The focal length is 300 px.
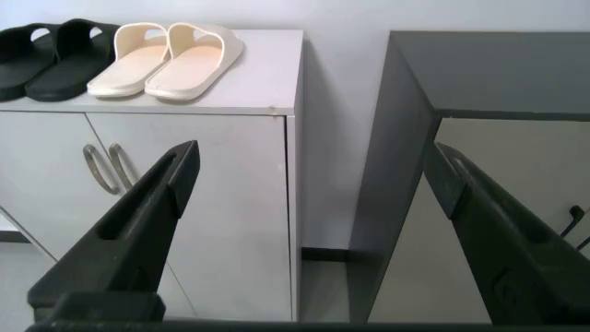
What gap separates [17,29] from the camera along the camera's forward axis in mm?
403

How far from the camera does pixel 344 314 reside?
0.79 metres

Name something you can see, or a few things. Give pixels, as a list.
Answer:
- cream slippers (166, 60)

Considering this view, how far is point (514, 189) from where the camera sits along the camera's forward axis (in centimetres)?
39.0

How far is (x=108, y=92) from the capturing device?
13.32 inches
